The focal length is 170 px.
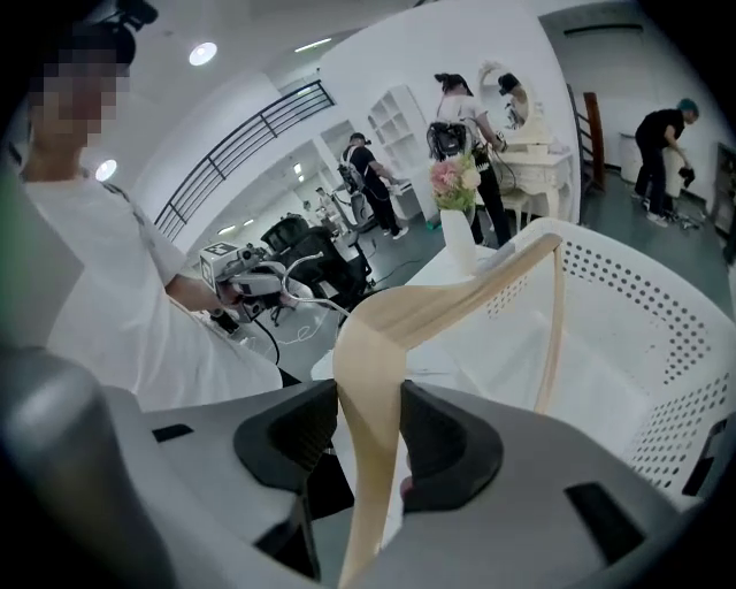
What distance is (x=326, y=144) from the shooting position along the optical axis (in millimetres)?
3155

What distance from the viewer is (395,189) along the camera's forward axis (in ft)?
7.475

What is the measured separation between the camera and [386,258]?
2.328m

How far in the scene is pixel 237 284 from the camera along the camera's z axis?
0.257 m

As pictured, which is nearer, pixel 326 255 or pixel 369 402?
pixel 369 402

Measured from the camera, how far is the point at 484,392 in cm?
26.3

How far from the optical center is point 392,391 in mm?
106

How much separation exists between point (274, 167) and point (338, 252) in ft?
12.710

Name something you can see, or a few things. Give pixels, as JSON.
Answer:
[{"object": "hanger", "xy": [459, 304]}]

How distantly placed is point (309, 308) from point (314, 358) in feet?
3.005

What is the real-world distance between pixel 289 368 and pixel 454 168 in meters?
2.177

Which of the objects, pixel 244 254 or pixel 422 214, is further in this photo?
pixel 422 214

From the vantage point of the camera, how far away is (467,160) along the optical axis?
10.84 inches

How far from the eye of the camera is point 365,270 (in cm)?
152.9

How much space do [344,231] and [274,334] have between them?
8.463 feet

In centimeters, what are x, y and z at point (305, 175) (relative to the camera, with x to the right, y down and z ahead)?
(-152.1, -288.0, 355.9)

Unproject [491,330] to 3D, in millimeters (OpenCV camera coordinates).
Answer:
(268, 77, 330)

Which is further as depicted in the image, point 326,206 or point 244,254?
point 326,206
